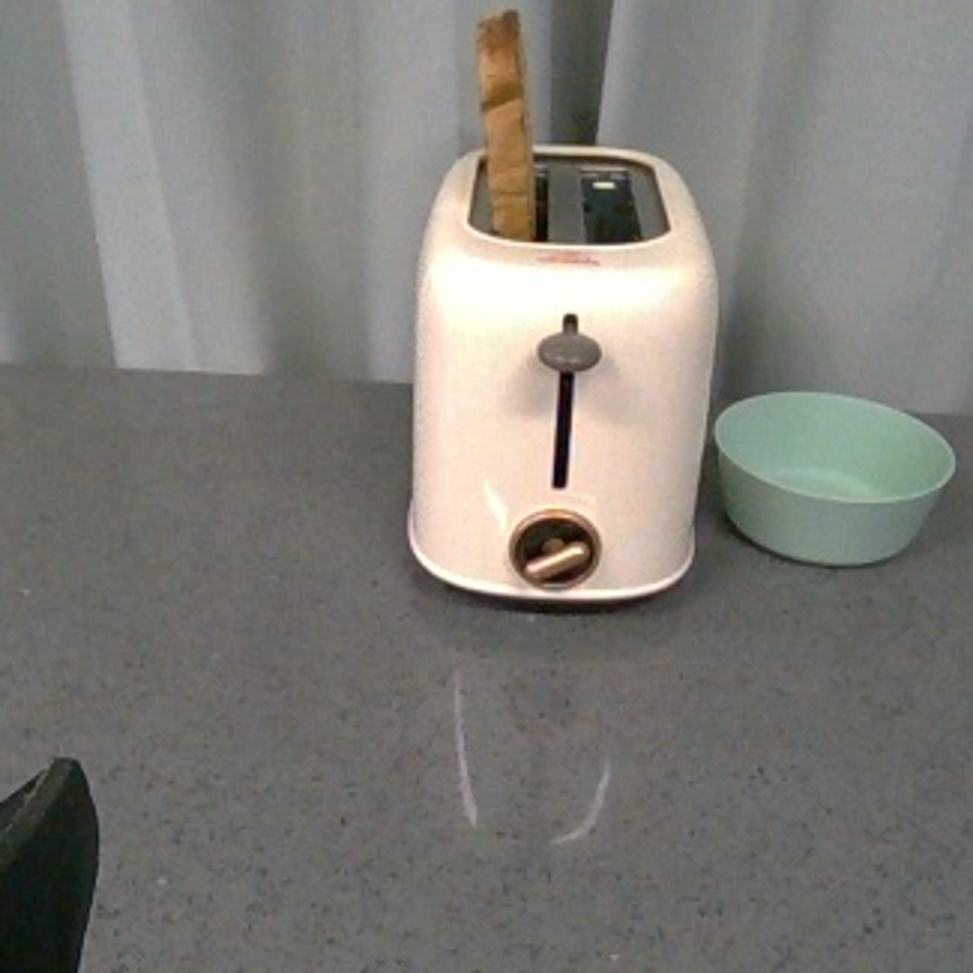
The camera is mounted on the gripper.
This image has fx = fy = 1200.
For alignment with the cream toaster located at column 561, row 375, the direction of travel is right.
In the pointing direction, the distance still to close between the jaws and the cream toaster located at column 561, row 375 is 15 in.
